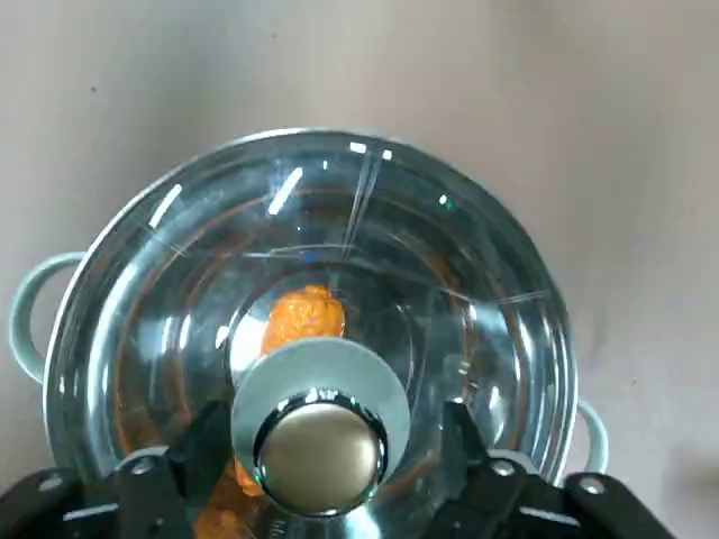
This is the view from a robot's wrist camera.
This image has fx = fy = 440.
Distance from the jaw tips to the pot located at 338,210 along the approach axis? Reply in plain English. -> The gripper's remaining advance to be level with the pot located at 338,210 is 6.4cm.
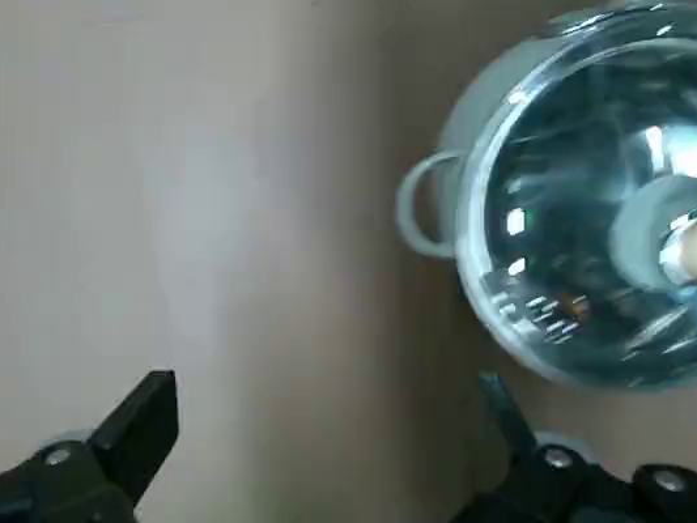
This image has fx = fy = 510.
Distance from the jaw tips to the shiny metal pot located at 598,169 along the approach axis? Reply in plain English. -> The gripper's remaining advance to be level with the shiny metal pot located at 598,169 is 20.3cm.
